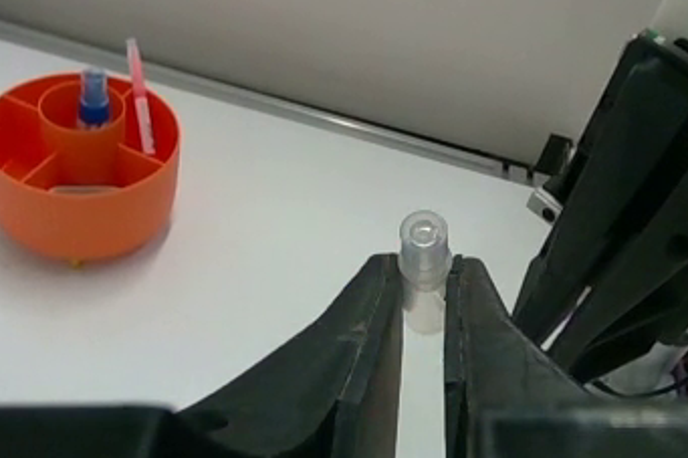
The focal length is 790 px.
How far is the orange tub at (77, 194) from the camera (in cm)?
63.7
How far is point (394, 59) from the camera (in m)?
0.896
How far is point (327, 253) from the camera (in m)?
0.725
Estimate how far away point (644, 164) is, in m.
0.242
